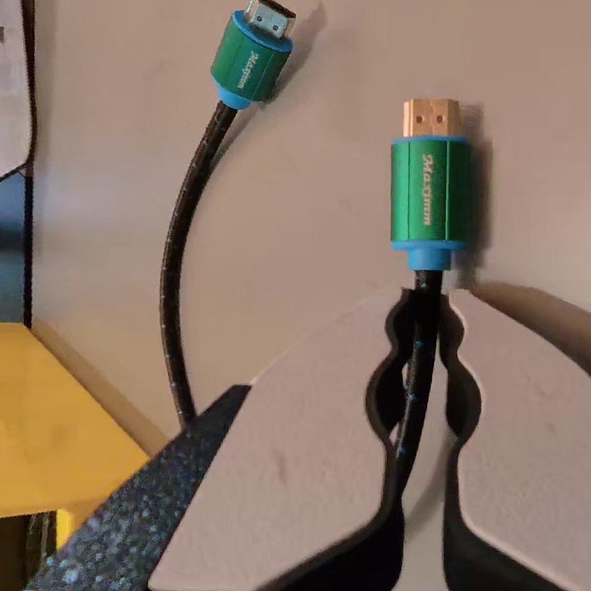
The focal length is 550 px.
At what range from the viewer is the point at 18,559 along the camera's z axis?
424 mm

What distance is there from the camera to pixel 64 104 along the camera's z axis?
0.40m

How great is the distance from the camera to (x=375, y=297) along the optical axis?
0.12m

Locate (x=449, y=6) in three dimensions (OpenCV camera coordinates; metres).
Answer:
(0.042, -0.074, 0.143)

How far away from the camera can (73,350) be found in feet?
1.37

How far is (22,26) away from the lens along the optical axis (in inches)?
17.46

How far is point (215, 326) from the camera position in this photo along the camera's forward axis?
0.25 metres

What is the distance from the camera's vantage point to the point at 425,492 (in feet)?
0.51

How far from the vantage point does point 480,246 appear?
13.7 centimetres

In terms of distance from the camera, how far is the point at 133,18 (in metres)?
0.30

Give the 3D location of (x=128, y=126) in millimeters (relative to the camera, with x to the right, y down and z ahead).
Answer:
(-77, -83, 317)

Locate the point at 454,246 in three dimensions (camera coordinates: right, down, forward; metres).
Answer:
(0.040, -0.012, 0.130)
